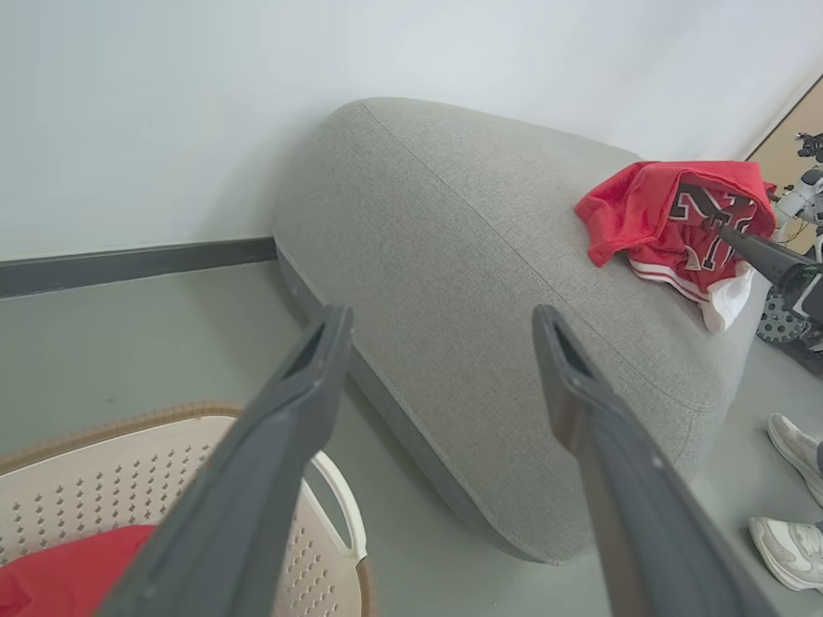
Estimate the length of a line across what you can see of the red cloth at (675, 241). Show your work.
Real size ~ 12.3 cm
Opposite edges: (675, 162), (675, 287)
Apparent size = 287 - 162 = 125 px
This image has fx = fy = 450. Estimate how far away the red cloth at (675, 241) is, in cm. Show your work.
Depth = focal length * real size / apparent size = 450 * 12.3 / 125 = 44.3 cm
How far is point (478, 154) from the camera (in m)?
0.493
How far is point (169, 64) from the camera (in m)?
0.422
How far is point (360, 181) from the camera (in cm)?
48.0
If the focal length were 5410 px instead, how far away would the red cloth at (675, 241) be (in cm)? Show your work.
Depth = focal length * real size / apparent size = 5410 * 12.3 / 125 = 532.3 cm
